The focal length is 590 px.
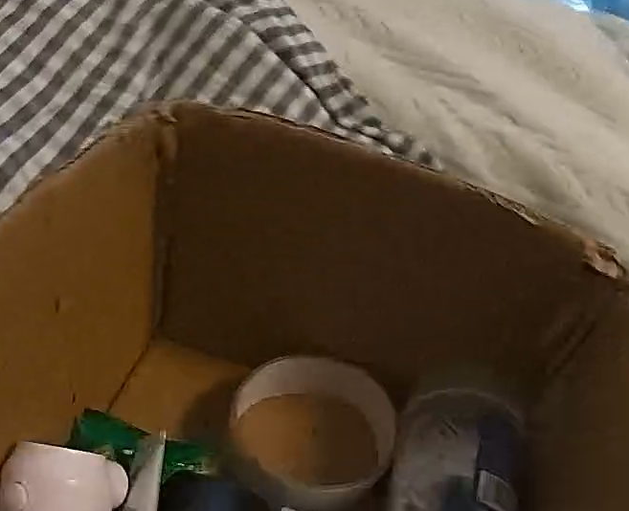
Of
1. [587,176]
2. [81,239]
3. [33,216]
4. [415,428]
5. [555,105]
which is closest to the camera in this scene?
[33,216]

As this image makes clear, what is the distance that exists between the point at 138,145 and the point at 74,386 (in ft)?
0.336

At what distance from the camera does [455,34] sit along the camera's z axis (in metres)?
0.569

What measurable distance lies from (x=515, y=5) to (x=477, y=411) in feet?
1.881

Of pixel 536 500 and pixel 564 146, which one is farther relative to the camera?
pixel 564 146

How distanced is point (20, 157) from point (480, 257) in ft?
0.770

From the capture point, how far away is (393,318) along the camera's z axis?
27.1 cm

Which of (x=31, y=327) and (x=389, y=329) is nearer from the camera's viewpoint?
(x=31, y=327)

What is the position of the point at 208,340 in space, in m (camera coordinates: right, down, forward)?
(-0.056, 0.044, 0.306)

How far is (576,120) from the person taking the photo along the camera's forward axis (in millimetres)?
512

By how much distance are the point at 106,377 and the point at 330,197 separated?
133 millimetres

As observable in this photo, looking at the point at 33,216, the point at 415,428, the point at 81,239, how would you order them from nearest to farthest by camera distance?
the point at 33,216, the point at 81,239, the point at 415,428

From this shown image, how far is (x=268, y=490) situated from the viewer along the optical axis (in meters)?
0.245

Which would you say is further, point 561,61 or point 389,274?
point 561,61

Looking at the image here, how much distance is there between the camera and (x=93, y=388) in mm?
251

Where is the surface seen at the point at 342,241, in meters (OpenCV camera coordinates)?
(0.012, -0.006, 0.256)

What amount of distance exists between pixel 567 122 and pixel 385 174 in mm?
342

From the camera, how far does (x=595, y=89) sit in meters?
0.573

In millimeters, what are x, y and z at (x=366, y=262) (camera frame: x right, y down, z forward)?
(23, 3, 259)

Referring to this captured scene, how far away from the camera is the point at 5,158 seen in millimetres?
273

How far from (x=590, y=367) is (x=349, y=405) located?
0.124m

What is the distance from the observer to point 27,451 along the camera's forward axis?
179 mm

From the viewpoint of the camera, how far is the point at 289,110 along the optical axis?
1.317 feet
